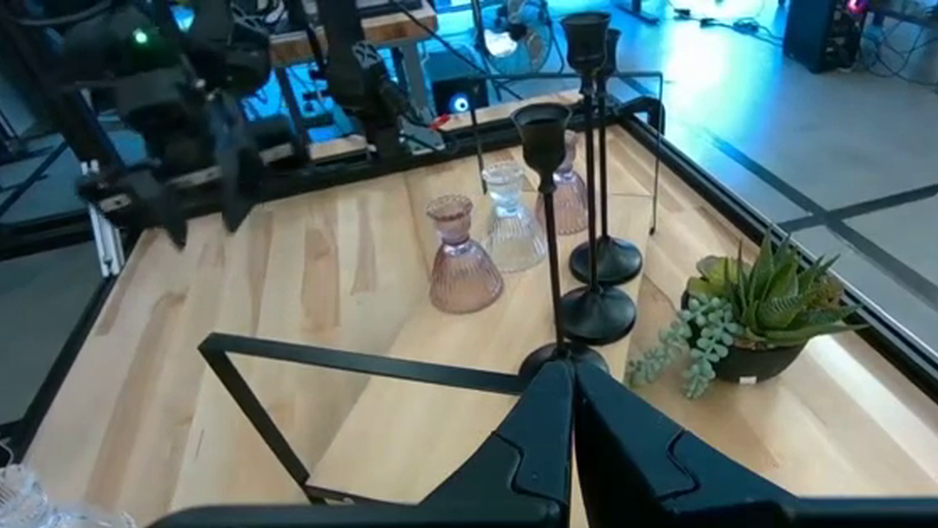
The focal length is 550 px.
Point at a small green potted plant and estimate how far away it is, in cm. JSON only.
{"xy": [760, 305], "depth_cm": 39.3}
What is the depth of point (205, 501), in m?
0.42
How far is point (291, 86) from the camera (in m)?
1.64
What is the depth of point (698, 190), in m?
0.69
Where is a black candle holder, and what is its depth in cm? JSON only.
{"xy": [540, 120], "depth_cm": 36.4}
